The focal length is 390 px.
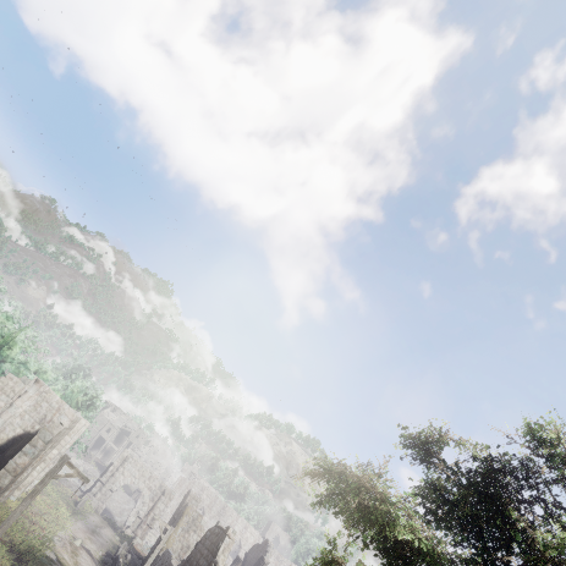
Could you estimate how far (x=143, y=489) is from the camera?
1750 inches

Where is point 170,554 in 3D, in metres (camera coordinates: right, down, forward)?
(-8.63, 19.89, 30.33)

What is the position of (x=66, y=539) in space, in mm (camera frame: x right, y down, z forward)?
(-14616, 16893, 26502)

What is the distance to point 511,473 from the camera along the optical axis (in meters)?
11.7

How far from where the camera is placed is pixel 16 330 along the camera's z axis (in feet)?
113

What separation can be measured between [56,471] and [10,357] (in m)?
25.9

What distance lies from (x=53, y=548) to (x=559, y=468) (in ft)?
86.5

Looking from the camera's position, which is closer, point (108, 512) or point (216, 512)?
point (108, 512)

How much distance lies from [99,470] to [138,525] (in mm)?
37615

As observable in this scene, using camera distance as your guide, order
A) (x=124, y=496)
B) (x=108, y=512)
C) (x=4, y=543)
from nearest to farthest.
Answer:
1. (x=4, y=543)
2. (x=108, y=512)
3. (x=124, y=496)

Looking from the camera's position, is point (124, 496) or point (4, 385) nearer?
point (4, 385)

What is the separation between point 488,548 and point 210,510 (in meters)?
73.4

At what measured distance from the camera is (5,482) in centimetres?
1952

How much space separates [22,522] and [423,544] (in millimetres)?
24268

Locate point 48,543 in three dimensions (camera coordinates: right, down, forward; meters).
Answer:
(-14.04, 15.21, 23.43)

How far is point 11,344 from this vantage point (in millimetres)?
35932

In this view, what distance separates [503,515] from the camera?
11241 mm

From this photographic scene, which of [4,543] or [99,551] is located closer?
[4,543]

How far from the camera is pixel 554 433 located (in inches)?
448

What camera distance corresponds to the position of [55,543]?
24362 mm

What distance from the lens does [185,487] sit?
2905 inches

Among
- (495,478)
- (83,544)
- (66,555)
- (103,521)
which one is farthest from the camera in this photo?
(103,521)

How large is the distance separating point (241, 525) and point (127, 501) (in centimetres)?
2675
